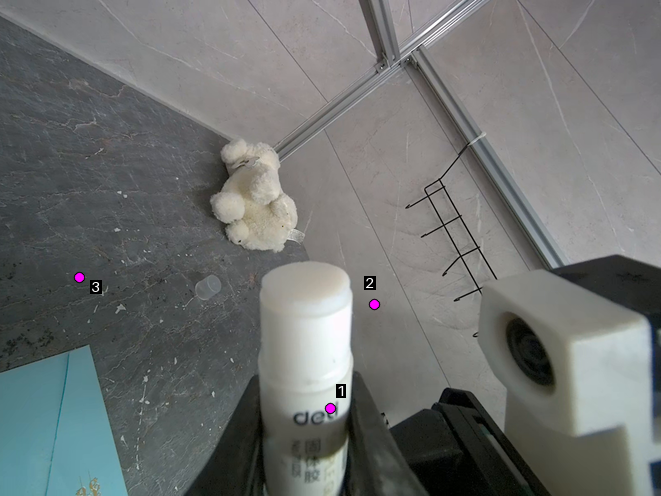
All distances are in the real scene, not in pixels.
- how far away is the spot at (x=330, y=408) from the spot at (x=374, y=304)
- 692 mm
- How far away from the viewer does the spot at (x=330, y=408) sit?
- 69 mm
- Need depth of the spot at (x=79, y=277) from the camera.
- 251 mm
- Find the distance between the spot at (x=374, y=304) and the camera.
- 744 mm
